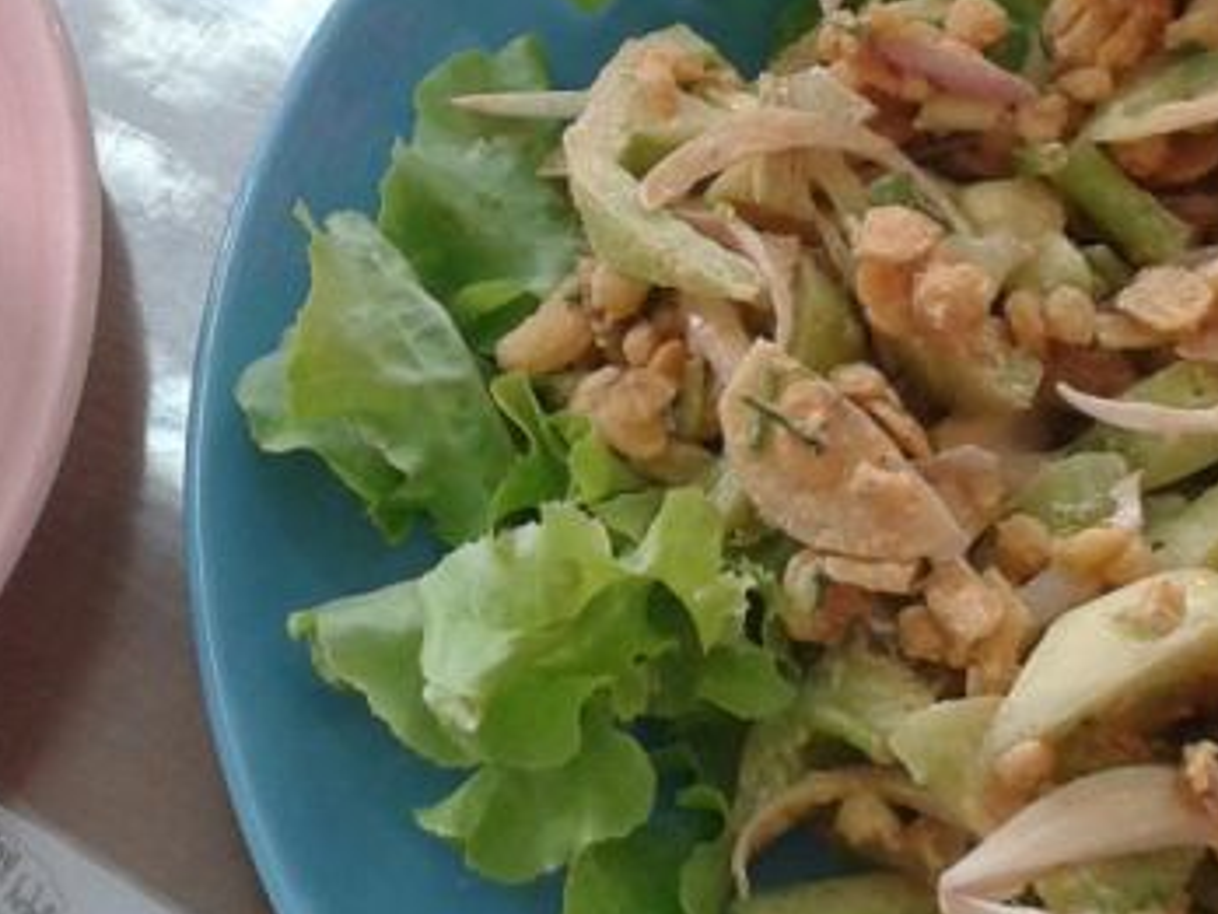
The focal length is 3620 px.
Relative to the camera, the green lettuce leaf at column 544, row 670 sits at a depth of 42.9 cm.
